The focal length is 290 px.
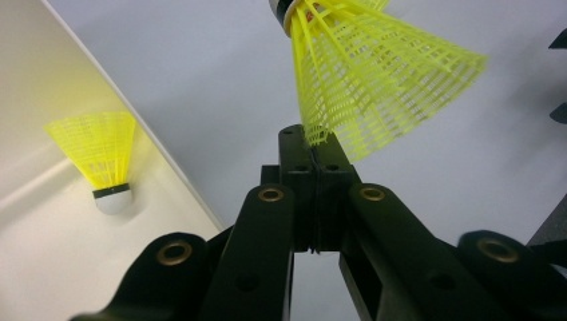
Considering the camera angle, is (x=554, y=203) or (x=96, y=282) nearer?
(x=96, y=282)

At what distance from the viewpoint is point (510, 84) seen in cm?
33.9

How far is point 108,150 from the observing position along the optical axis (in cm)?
22.7

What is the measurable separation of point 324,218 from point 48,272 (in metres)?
0.255

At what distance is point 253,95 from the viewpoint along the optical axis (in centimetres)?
29.5

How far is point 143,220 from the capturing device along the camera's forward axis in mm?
249

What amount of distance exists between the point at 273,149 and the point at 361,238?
21.8 centimetres

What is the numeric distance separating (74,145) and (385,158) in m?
0.277

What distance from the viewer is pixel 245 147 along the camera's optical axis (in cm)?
28.2

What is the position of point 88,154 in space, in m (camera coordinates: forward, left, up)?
(0.223, 0.150, 0.004)

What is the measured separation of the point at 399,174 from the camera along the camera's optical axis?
0.295m

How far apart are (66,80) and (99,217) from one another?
0.440 ft

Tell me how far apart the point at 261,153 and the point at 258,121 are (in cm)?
3.3

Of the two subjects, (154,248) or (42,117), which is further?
(42,117)

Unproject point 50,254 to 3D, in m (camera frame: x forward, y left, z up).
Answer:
(0.233, 0.188, -0.077)

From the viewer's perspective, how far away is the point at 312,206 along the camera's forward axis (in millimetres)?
89

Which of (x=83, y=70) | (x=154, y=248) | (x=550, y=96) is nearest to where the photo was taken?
(x=154, y=248)

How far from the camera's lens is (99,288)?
23.2 centimetres

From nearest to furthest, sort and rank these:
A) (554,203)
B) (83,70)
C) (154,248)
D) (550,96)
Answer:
1. (154,248)
2. (83,70)
3. (554,203)
4. (550,96)

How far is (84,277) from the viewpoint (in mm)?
233

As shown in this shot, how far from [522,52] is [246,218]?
44.0cm

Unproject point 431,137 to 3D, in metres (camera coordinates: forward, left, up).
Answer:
(0.309, -0.160, 0.025)

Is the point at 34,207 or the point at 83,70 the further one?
the point at 83,70
